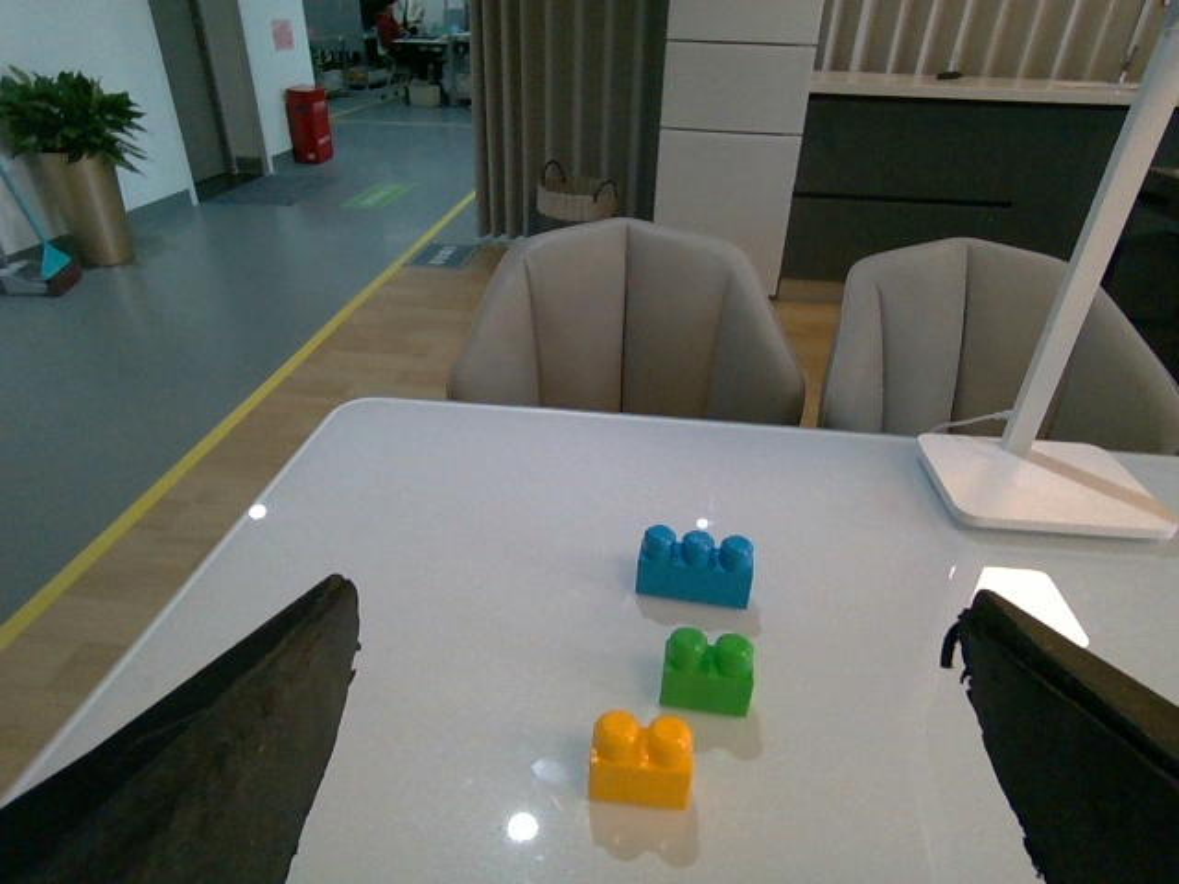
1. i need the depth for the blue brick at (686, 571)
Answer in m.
The camera sees the blue brick at (686, 571) at a depth of 0.599 m.
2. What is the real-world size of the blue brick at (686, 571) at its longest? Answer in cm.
The estimate for the length of the blue brick at (686, 571) is 9.0 cm.
